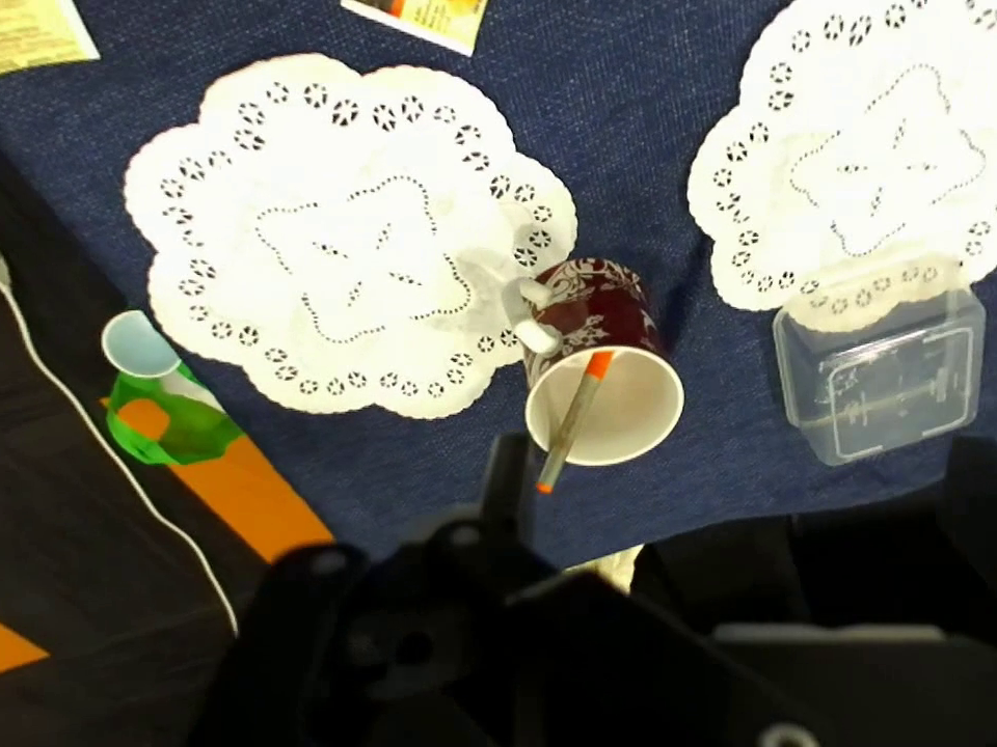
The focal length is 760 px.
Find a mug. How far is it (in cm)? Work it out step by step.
Location: (574, 309)
Opposite edges: (552, 268), (625, 460)
Size in pixels = √((625 - 552)² + (460 - 268)²) = 205 px
Physical size ≈ 12.5 cm
Depth = focal length × physical size / size in pixels = 760 × 12.5 / 205 = 46.3 cm
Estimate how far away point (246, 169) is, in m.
0.401
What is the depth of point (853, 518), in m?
0.993
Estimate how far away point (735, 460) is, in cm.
61.9
